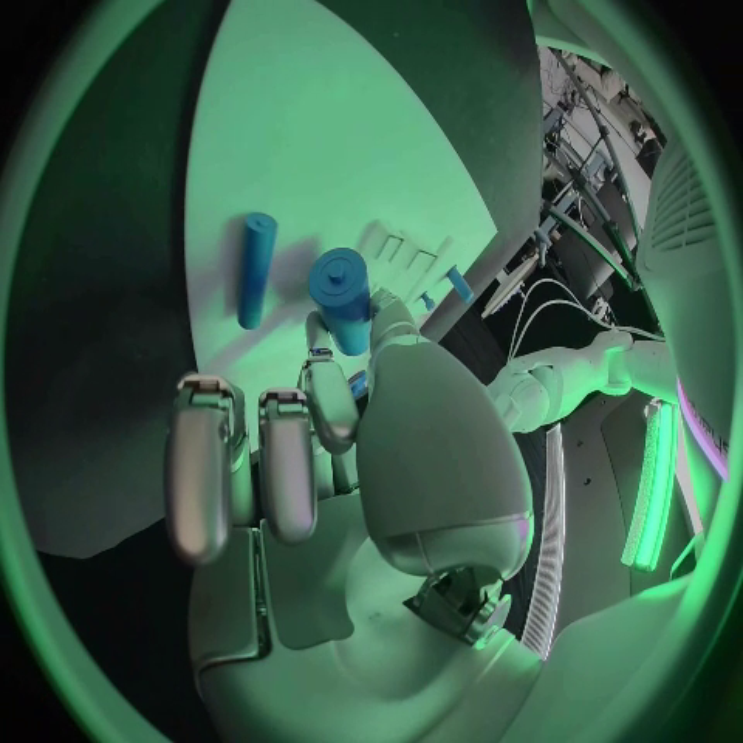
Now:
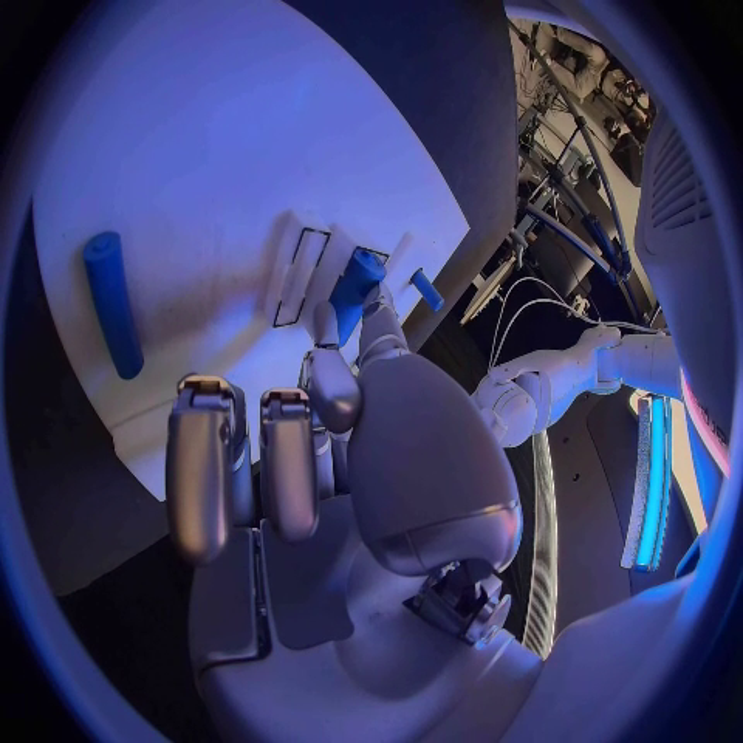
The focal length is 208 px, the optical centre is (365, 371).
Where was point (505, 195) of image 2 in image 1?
[529, 199]
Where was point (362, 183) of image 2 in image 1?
[424, 200]
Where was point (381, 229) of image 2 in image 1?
[431, 234]
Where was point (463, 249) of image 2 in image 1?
[490, 248]
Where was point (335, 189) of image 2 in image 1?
[407, 204]
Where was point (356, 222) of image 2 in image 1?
[416, 228]
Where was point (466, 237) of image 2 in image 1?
[494, 239]
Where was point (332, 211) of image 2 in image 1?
[402, 220]
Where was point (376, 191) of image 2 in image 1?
[432, 205]
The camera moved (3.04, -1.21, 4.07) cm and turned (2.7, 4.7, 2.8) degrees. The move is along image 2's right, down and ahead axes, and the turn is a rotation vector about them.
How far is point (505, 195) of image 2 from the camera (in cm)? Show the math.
In image 1: (529, 199)
Lens distortion: too large to triangulate
Depth ≈ 26.9 cm
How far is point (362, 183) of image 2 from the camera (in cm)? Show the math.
In image 1: (424, 200)
Lens distortion: too large to triangulate
Depth ≈ 10.3 cm
